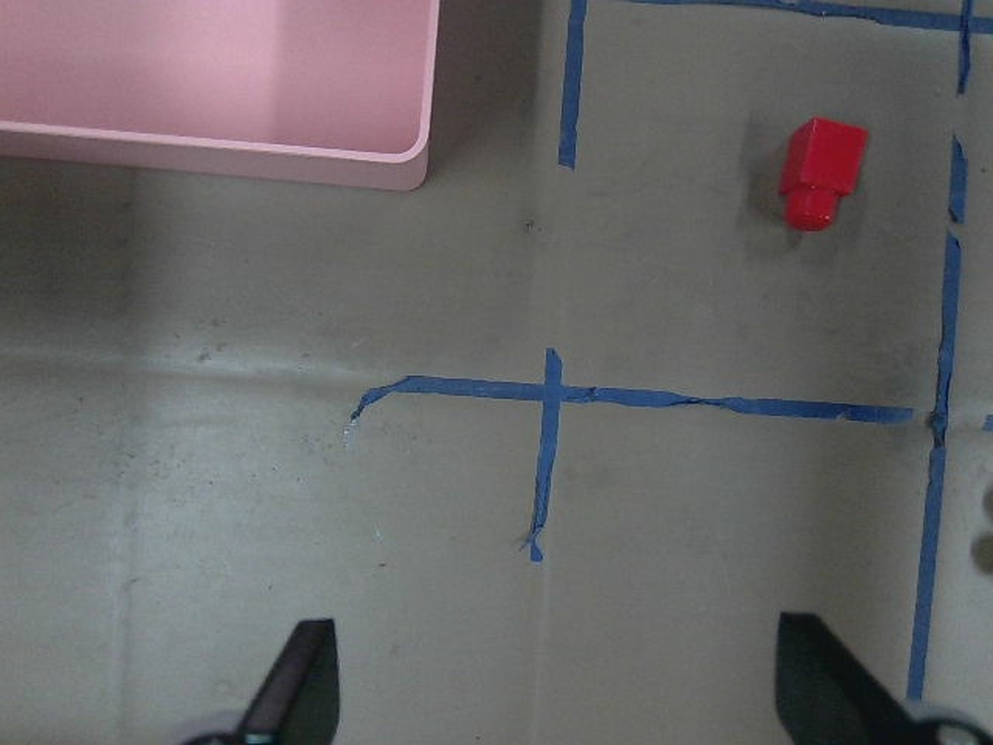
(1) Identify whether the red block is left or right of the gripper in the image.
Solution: right
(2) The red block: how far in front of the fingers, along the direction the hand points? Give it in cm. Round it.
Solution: 26cm
